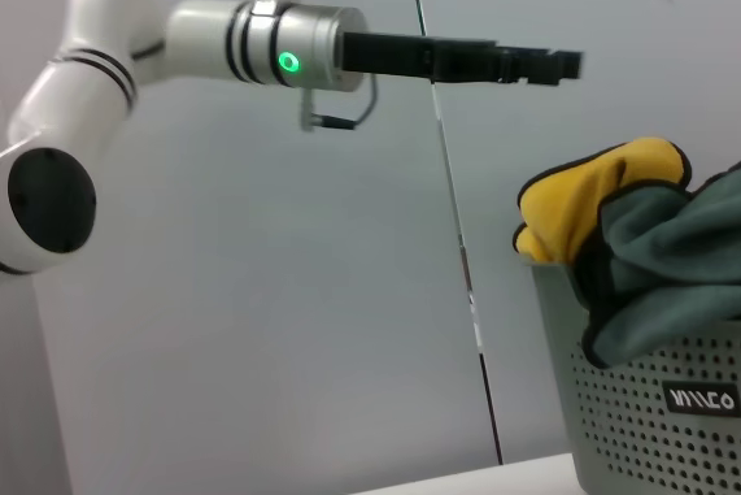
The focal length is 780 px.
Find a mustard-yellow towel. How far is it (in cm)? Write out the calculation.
Position in the image: (591, 203)
Endpoints: (517, 249), (663, 139)
Span in the image = sqrt((663 - 517)^2 + (249 - 139)^2) = 183 px
Actual span: about 14.4 cm
Depth = focal length * actual span / span in the image = 780 * 14.4 / 183 = 61.4 cm
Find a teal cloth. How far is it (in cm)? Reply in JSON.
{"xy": [727, 248], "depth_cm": 45.5}
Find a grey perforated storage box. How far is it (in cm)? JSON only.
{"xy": [701, 418], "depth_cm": 49.8}
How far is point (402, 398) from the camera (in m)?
0.766
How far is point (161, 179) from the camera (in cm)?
74.7
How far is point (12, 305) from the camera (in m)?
0.750
